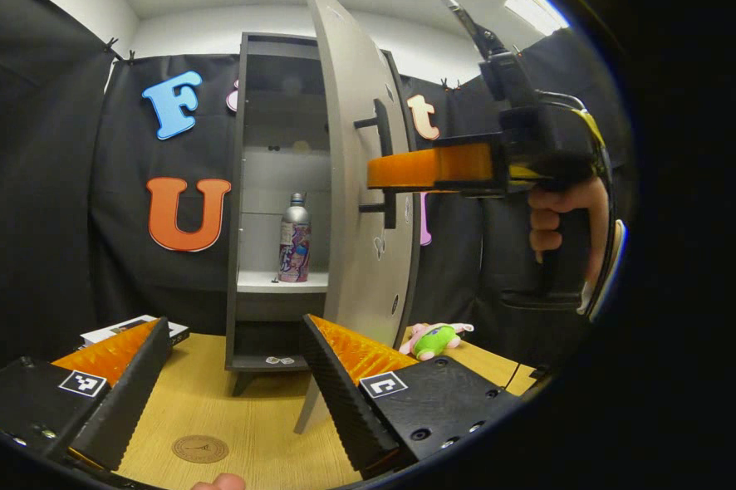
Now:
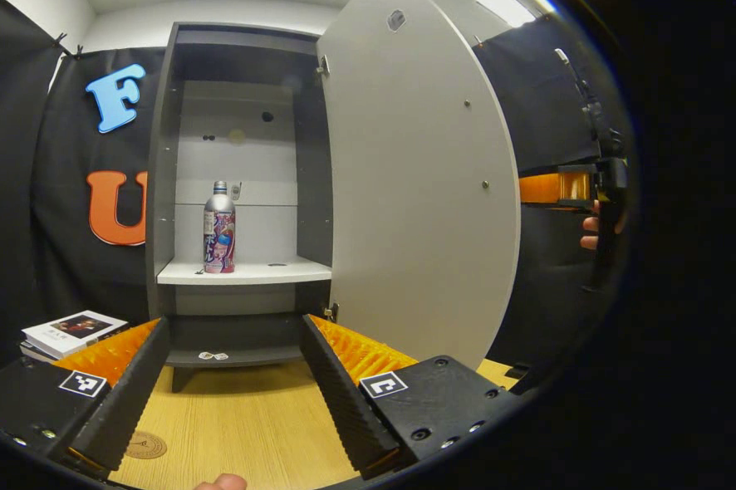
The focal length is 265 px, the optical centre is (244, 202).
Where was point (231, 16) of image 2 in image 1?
[278, 23]
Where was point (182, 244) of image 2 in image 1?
[249, 252]
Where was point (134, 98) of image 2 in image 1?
[193, 105]
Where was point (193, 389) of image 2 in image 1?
[253, 392]
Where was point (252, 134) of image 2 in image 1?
[318, 146]
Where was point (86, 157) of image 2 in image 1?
[145, 163]
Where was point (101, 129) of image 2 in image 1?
[160, 136]
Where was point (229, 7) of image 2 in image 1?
[275, 15]
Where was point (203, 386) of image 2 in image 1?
[264, 390]
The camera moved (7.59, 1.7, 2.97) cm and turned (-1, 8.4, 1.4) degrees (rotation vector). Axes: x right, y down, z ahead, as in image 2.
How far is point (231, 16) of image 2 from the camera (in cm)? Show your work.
Match in image 1: (278, 23)
Lens distortion: too large to triangulate
Estimated depth ≈ 133.6 cm
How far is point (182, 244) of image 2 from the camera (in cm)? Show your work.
Match in image 1: (249, 252)
Lens distortion: too large to triangulate
Estimated depth ≈ 68.9 cm
